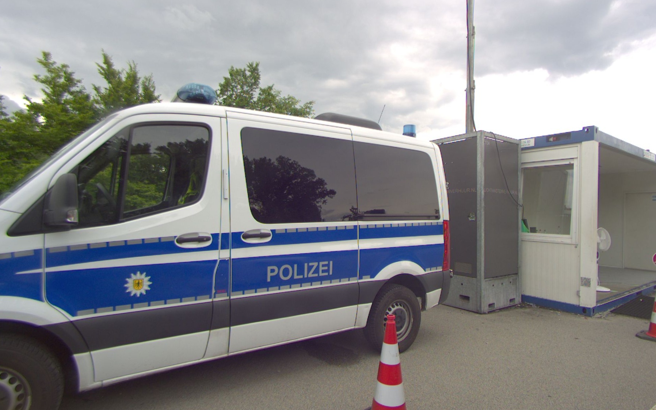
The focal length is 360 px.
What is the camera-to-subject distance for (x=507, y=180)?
603cm

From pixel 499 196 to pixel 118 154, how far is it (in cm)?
541

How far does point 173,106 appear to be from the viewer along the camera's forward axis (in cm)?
270

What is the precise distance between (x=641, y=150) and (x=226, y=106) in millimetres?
8182

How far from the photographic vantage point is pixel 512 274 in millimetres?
6136

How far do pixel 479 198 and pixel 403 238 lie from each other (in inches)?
91.1

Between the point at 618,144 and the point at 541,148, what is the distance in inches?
58.4

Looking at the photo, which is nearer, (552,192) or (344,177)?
(344,177)

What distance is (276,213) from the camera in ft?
15.9

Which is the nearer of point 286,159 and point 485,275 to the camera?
point 286,159

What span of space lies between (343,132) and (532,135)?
4.28 meters

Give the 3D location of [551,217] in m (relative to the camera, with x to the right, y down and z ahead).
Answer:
(6.17, 0.33, 9.94)

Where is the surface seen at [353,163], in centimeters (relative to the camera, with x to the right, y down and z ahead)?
(24, -38, 347)

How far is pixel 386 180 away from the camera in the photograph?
147 inches

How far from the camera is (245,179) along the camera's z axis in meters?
2.89

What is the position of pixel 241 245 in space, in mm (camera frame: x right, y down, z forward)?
(-684, 309, 2856)

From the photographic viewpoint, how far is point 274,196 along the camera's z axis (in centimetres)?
489

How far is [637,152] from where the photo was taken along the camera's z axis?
696 centimetres

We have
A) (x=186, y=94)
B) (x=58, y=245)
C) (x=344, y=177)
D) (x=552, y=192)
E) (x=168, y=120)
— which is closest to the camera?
(x=58, y=245)

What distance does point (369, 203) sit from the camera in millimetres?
3523

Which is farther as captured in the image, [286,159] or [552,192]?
[552,192]

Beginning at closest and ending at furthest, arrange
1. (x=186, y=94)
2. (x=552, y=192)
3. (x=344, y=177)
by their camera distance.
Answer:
1. (x=186, y=94)
2. (x=344, y=177)
3. (x=552, y=192)

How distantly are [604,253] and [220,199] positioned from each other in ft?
37.5
